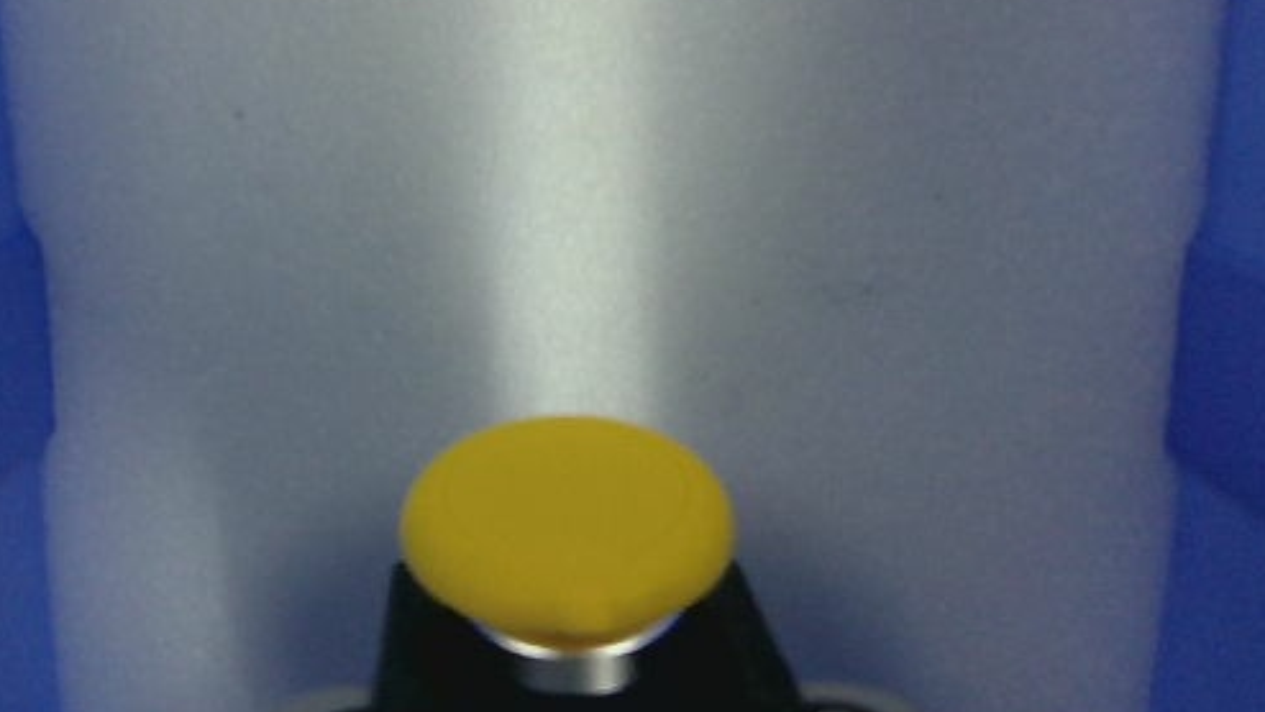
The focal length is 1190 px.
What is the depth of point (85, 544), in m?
0.194
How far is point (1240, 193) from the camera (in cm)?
16.7
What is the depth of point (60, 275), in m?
0.186
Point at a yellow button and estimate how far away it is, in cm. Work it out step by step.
Position in the image: (572, 526)
Endpoints: (400, 537), (736, 537)
Span in pixels = 736 - 400 = 336 px
Physical span ≈ 4.1 cm
Depth = focal length * physical span / span in pixels = 1190 * 4.1 / 336 = 14.5 cm
